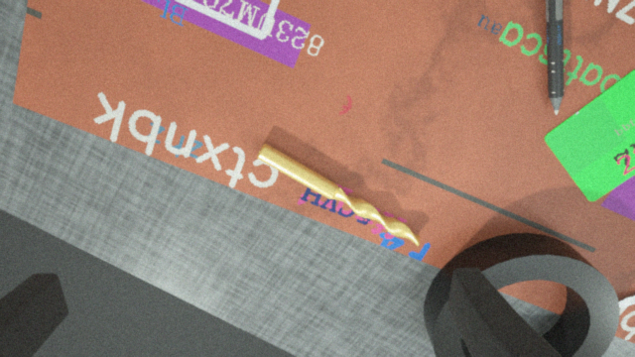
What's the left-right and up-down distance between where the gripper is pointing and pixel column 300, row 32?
Right by 0.8 cm, then up by 6.0 cm.
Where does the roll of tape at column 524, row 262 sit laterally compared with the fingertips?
Right by 13.0 cm.
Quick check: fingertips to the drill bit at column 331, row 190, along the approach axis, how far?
11.6 cm.
